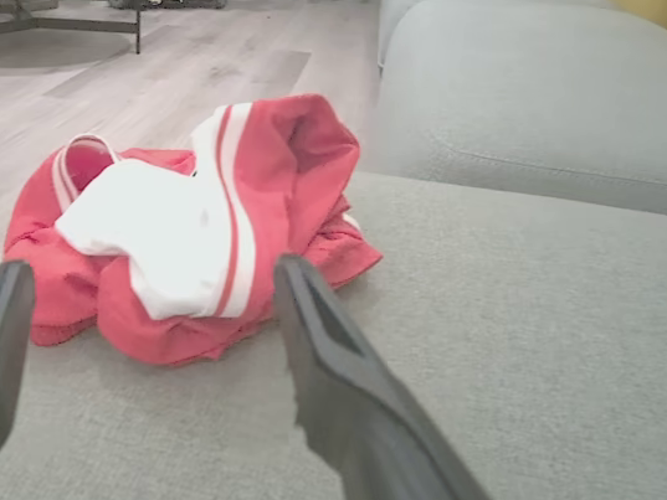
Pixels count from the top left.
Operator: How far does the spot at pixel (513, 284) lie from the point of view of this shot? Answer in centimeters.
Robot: Approx. 40.0 cm
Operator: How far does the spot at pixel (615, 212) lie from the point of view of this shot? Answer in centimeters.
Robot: Approx. 53.2 cm
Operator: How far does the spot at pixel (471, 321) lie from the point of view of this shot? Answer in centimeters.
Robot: Approx. 36.0 cm
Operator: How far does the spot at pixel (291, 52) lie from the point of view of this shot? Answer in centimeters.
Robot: Approx. 248.1 cm
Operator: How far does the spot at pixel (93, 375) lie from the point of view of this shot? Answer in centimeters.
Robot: Approx. 28.6 cm
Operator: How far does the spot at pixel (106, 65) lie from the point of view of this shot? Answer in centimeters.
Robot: Approx. 204.5 cm
